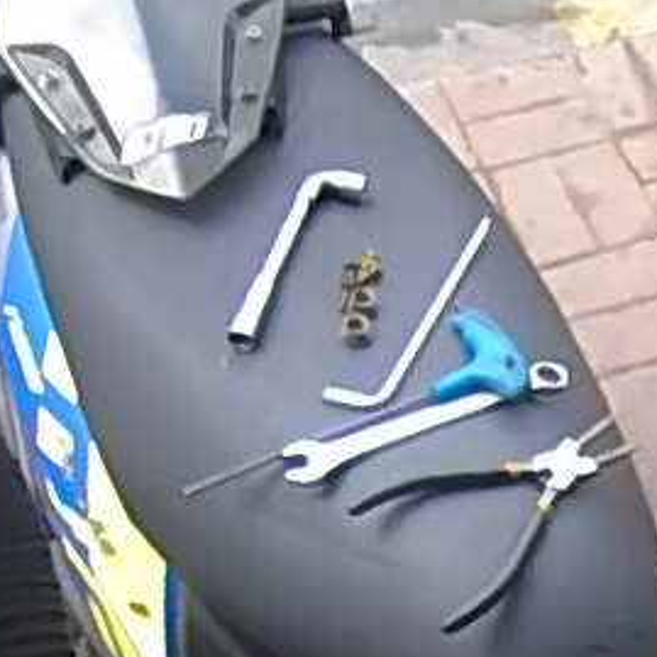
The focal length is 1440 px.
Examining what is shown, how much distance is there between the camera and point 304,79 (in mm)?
1042

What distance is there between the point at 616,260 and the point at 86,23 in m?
1.18

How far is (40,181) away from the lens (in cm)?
100.6

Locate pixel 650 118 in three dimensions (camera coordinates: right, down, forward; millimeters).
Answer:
(497, -323, 2214)

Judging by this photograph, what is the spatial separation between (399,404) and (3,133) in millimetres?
421

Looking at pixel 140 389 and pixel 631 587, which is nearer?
pixel 631 587

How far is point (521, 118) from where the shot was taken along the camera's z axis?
7.239ft

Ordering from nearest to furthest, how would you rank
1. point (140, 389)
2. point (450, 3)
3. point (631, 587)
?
point (631, 587) < point (140, 389) < point (450, 3)

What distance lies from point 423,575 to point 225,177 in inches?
13.06

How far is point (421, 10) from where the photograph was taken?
245.7 cm

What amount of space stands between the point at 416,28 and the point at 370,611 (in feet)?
5.55

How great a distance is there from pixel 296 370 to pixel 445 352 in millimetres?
90

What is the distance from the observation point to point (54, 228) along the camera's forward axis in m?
0.99

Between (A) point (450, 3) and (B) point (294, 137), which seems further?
(A) point (450, 3)

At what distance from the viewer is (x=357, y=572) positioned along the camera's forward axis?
2.606 ft

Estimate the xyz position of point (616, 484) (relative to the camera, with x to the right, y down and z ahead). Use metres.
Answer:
(0.162, 0.088, 0.803)

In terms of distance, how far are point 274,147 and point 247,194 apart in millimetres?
41

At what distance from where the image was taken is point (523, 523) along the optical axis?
77.2cm

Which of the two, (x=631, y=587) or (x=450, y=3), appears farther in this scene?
(x=450, y=3)

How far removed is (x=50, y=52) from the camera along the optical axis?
100.0 centimetres

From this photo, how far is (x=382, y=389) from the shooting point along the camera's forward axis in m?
0.84

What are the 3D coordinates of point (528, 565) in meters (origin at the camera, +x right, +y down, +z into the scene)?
(0.106, 0.126, 0.756)

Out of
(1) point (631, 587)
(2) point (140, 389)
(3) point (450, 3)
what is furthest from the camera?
(3) point (450, 3)
